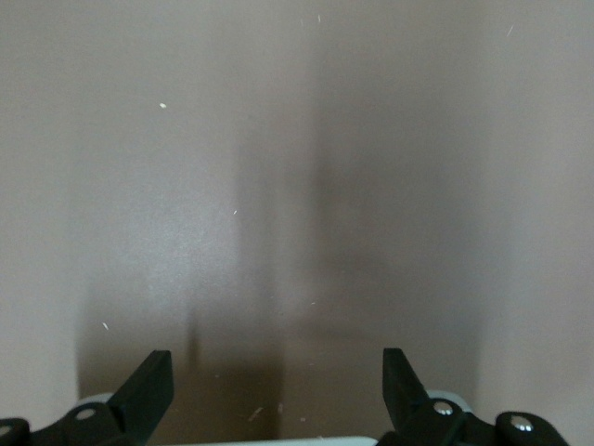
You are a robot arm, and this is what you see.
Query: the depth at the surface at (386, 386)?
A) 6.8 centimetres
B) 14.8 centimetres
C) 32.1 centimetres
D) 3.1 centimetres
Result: B)
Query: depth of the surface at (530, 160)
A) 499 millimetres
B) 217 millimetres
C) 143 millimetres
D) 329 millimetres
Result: D)
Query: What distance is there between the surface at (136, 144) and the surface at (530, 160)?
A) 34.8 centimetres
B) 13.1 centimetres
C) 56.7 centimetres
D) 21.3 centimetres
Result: A)
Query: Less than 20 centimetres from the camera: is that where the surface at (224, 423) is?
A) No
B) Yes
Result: A)
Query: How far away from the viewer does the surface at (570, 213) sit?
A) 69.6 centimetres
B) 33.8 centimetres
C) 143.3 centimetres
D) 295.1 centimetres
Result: B)
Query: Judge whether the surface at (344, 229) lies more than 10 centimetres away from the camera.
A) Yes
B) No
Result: A)
